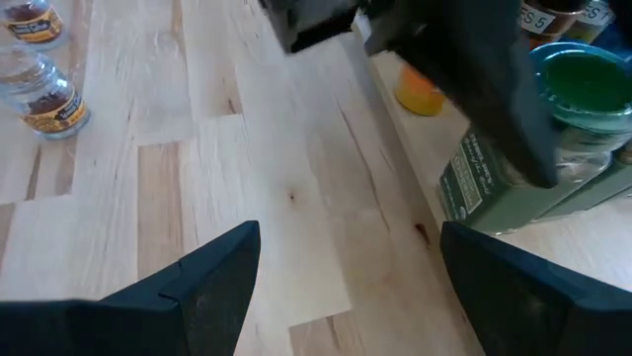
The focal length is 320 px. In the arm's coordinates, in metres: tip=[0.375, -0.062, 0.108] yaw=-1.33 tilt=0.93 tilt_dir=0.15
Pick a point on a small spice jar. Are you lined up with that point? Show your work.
Small spice jar: at (38, 92)
Going straight down, the gripper lands at: (315, 305)
Error right in the picture ≈ -0.201 m
Error up in the picture ≈ 0.125 m
Picture right, in the arm's axes = (cos(yaw), sin(yaw)) = (cos(-1.33), sin(-1.33)) = (0.238, -0.971)
Picture up, in the arm's axes = (-sin(yaw), cos(yaw)) = (0.971, 0.238)
Move = error right · picture right + error up · picture up = -0.201 · (0.238, -0.971) + 0.125 · (0.971, 0.238) = (0.074, 0.225) m
New position = tip + move = (0.375, -0.062) + (0.074, 0.225) = (0.449, 0.163) m
Length of the move = √(0.074² + 0.225²) = 0.237 m
Lined up (within 0.02 m)? 0.237 ≥ 0.02, so no
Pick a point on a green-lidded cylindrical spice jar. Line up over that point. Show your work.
Green-lidded cylindrical spice jar: at (492, 201)
Going straight down, the gripper lands at: (315, 305)
Error right in the picture ≈ 0.078 m
Error up in the picture ≈ 0.033 m
Picture right, in the arm's axes = (cos(yaw), sin(yaw)) = (cos(-1.33), sin(-1.33)) = (0.238, -0.971)
Picture up, in the arm's axes = (-sin(yaw), cos(yaw)) = (0.971, 0.238)
Move = error right · picture right + error up · picture up = 0.078 · (0.238, -0.971) + 0.033 · (0.971, 0.238) = (0.051, -0.068) m
New position = tip + move = (0.375, -0.062) + (0.051, -0.068) = (0.426, -0.130) m
Length of the move = √(0.051² + (-0.068)²) = 0.085 m
Lined up before the move (within 0.02 m)? 0.085 ≥ 0.02, so no
